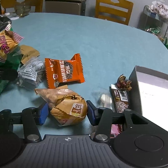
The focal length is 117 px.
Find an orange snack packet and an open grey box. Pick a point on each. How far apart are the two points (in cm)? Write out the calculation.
Orange snack packet: at (64, 71), depth ≈ 20.5 cm
Open grey box: at (163, 98), depth ≈ 18.7 cm
Difference in the image plane ≈ 22.3 cm
Depth difference = 20.5 - 18.7 = 1.8 cm
Total distance = √(difference in the image plane² + depth difference²) = √(22.3² + 1.8²) = 22.4 cm
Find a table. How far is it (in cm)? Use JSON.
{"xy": [96, 43], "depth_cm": 35.0}
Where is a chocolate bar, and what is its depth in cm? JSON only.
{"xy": [120, 98], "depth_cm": 18.1}
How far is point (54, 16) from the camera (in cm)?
57.8
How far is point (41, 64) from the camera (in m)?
0.207
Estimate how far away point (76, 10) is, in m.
1.056
